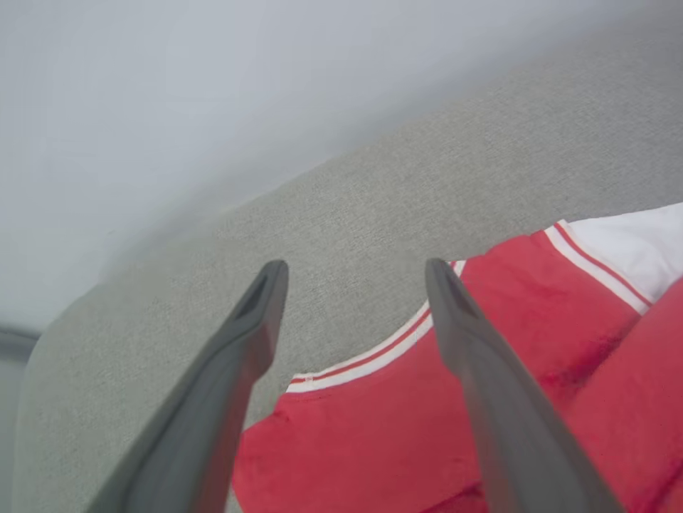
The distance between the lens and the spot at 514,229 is 10.8 in.
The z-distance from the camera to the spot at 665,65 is 12.5 in.
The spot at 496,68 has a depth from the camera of 21.2 in.
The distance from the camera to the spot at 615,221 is 9.9 in.
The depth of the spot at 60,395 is 13.1 in.
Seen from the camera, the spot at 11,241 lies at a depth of 20.4 in.
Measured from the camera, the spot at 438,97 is 21.7 in away.
